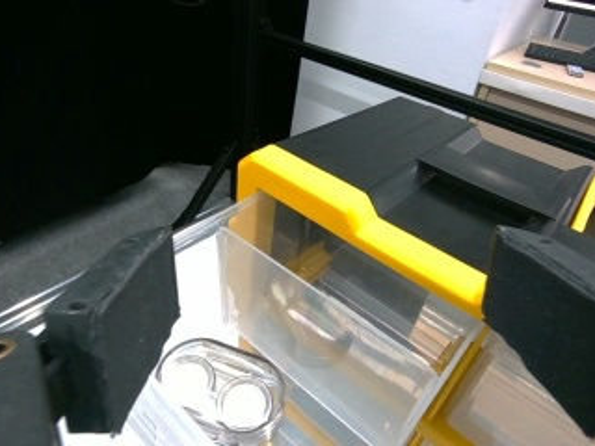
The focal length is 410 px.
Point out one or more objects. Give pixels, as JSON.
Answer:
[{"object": "clear drawer", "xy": [339, 316]}]

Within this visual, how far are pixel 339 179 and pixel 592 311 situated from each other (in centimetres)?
12.9

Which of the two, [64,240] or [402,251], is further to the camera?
[64,240]

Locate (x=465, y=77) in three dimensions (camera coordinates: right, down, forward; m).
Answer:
(0.497, -0.431, 1.192)

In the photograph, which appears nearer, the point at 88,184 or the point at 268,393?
the point at 268,393

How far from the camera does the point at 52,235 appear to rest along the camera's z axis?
58.52 inches

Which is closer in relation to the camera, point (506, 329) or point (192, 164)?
point (506, 329)

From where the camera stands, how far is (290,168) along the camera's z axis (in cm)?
19.3

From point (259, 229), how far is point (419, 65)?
1211mm

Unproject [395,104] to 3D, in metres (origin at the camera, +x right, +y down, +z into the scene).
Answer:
(0.066, -0.080, 0.275)

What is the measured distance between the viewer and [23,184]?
1240 mm

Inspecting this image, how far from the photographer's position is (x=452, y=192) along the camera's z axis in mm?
203

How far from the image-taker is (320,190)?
18.1 cm

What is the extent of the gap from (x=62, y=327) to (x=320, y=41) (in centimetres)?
150.4

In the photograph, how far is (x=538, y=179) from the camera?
222mm

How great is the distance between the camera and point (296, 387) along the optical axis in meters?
0.21

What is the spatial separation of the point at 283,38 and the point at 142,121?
1.943 ft

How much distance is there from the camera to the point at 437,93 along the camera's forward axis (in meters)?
1.01
